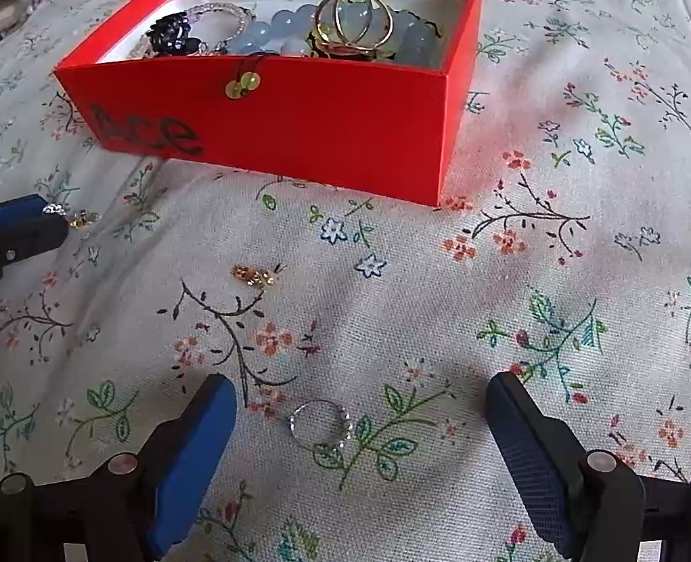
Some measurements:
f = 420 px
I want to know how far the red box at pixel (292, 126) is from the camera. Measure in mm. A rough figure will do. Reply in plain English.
The z-distance from the camera to the red box at pixel (292, 126) is 132 mm.
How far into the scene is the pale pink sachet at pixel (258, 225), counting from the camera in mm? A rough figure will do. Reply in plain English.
I can't find the pale pink sachet in this picture.
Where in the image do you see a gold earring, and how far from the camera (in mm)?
(79, 220), 173 mm
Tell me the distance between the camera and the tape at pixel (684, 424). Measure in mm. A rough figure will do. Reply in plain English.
This photo doesn't show any tape.
